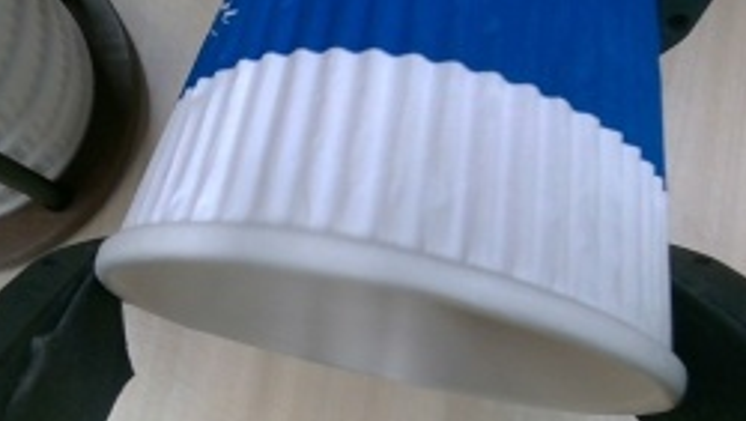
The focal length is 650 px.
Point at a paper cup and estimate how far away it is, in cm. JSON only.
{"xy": [395, 225], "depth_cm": 5.3}
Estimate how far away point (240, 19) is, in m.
0.07
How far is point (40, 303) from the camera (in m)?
0.07
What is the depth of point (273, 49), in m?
0.06
